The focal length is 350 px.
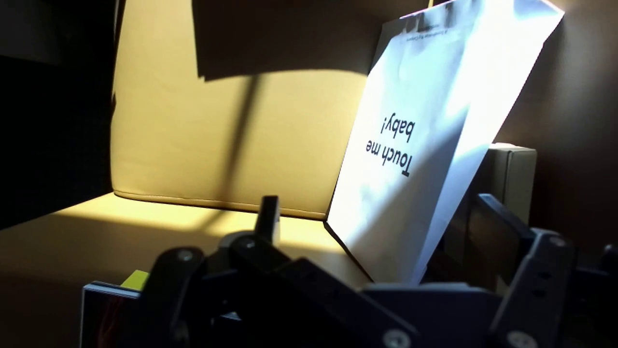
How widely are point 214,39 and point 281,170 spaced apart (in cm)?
20.5

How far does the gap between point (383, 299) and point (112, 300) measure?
0.837 ft

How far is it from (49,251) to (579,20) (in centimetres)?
54.1

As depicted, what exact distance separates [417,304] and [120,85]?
1.853 feet

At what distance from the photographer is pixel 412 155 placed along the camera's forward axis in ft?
1.201

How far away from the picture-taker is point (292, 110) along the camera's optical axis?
0.506 m

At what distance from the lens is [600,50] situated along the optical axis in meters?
0.282

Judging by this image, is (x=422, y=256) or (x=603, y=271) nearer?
(x=603, y=271)

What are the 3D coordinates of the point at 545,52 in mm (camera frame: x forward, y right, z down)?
(327, 216, -113)

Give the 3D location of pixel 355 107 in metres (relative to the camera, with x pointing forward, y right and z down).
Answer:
(0.513, 0.063, -0.099)

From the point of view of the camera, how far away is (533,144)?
332mm

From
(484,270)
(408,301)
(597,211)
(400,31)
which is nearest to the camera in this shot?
(408,301)

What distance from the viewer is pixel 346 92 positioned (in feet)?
1.659

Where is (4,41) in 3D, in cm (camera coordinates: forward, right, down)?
(40.5, -35.1, -15.3)

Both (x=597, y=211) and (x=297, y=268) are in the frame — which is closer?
(x=297, y=268)

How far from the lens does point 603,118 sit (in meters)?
0.279

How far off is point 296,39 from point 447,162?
28.1 centimetres

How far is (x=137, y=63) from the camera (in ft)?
1.681

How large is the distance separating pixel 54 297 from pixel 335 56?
1.382ft

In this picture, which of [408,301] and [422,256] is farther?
[422,256]

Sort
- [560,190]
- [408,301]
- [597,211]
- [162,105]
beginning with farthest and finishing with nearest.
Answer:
[162,105], [560,190], [597,211], [408,301]

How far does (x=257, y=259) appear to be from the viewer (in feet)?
0.352

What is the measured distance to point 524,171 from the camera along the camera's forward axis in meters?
0.312
